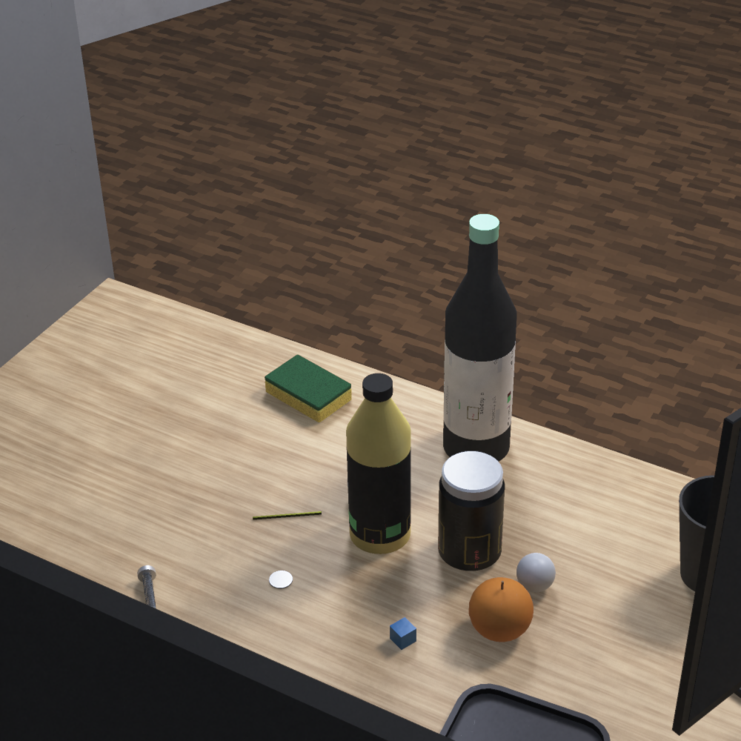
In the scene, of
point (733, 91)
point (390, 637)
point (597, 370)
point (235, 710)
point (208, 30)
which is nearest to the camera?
point (235, 710)

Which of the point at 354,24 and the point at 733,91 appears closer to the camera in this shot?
the point at 733,91

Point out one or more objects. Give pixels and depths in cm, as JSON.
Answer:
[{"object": "bolt", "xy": [147, 579], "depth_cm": 158.0}, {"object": "ball", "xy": [536, 572], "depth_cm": 155.1}]

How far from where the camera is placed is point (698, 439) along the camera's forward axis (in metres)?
2.866

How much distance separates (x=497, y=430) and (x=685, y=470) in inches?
46.75

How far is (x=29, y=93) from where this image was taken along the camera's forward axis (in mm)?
1771

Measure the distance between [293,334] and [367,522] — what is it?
1565 mm

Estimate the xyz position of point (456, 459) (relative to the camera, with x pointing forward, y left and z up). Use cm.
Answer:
(156.2, -8.7, -9.0)

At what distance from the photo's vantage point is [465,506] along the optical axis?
1537 mm

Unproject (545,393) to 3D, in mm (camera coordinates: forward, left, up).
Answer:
(2979, -337, -44)

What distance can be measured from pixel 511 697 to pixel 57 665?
51.1cm

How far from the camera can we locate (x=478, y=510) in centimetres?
153.9

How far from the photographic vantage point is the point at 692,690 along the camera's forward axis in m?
1.242

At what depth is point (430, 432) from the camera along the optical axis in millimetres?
1773

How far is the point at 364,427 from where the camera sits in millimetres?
1531

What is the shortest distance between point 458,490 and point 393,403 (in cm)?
10.8

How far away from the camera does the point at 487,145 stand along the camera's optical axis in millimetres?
3710

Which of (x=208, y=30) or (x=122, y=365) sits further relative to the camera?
(x=208, y=30)
